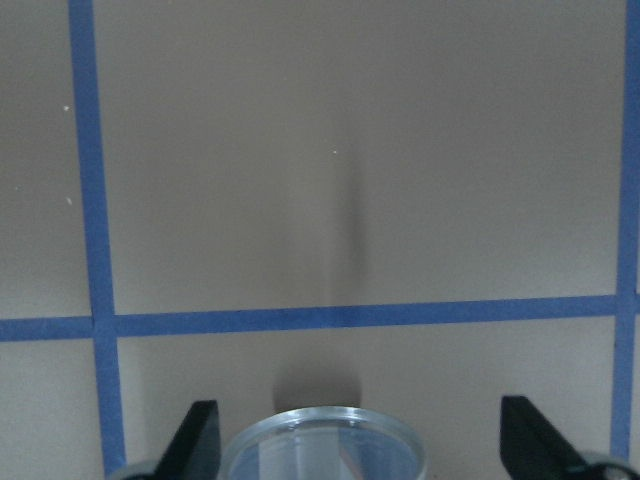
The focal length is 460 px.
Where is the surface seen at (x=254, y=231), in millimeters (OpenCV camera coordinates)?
(-29, -5, 202)

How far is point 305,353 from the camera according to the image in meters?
0.208

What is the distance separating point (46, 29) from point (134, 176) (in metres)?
0.069

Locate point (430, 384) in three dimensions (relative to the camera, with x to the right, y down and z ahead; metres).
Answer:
(0.050, 0.065, 0.213)

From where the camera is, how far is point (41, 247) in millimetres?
197

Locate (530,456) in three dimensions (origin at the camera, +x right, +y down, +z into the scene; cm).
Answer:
(5.6, 5.8, 12.4)

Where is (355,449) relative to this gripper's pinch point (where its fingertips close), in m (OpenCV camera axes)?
(0.003, 0.037, 0.052)

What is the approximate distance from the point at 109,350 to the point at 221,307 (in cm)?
5.2

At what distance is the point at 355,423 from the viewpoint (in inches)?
8.33

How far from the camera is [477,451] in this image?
217 millimetres

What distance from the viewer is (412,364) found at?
21.2 centimetres

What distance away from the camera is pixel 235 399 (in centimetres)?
20.8

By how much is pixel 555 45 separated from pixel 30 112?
0.746 feet

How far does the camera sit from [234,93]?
197 millimetres

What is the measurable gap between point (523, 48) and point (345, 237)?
0.114 m

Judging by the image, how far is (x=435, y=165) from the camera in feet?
0.674

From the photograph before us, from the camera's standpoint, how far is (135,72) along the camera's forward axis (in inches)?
7.64

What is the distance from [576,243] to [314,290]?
0.122 metres

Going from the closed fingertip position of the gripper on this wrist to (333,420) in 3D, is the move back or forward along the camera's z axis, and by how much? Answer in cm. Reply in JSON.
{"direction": "forward", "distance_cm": 5.1}

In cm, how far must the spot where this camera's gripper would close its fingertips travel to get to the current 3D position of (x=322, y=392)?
5.2

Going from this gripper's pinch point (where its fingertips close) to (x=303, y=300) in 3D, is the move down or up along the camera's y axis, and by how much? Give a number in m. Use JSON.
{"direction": "up", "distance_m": 0.032}

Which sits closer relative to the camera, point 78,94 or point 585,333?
point 78,94

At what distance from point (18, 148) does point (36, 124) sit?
1.3 cm
